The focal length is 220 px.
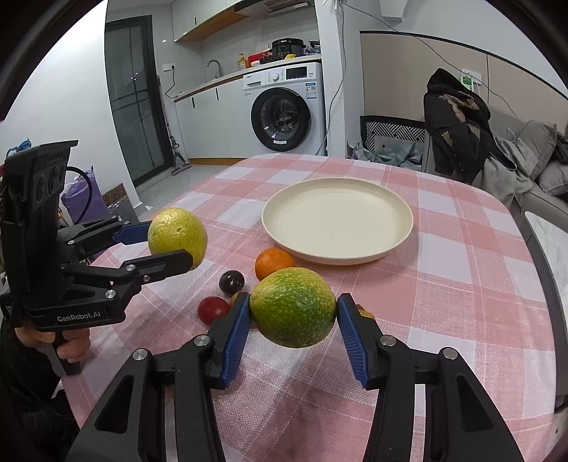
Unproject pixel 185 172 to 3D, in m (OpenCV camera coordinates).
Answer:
(-1.266, -0.848, 2.202)

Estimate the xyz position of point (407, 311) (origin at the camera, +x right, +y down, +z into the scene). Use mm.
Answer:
(104, 61, 175)

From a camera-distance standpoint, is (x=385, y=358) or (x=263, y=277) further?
(x=263, y=277)

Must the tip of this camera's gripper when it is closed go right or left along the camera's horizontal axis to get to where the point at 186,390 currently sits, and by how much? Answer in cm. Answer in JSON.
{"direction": "left", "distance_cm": 3.3}

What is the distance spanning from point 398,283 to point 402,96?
1830 millimetres

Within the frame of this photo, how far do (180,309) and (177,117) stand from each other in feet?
8.90

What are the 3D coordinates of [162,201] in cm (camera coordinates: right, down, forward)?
(-116.9, -39.2, 164.4)

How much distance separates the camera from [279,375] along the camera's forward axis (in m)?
0.15

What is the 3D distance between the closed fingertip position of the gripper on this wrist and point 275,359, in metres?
0.06

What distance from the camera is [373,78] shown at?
1309 mm

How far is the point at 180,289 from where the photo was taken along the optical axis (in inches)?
8.76

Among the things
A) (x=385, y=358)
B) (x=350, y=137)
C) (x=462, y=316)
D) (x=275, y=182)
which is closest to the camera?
(x=385, y=358)

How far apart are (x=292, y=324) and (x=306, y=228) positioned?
19.6 centimetres

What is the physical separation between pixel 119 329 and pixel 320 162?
51.6 cm

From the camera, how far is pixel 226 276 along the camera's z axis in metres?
0.20

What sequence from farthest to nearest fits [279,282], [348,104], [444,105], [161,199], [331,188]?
[161,199] > [348,104] > [444,105] > [331,188] > [279,282]

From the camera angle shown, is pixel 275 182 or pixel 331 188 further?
pixel 275 182

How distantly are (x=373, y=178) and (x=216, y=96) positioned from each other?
192.9 centimetres

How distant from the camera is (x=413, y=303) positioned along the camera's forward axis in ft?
0.59

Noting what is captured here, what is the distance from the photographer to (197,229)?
16.5cm

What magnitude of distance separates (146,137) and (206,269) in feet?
8.23

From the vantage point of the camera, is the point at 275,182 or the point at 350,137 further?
the point at 350,137

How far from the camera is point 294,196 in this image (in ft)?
1.10

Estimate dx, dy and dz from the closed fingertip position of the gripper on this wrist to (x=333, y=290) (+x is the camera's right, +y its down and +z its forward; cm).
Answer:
(3.8, 0.7, 7.7)

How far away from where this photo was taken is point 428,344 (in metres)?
0.14

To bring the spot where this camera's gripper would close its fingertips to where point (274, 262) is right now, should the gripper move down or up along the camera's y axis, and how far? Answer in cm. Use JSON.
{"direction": "up", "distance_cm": 2.1}

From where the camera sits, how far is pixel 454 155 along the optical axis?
70.3cm
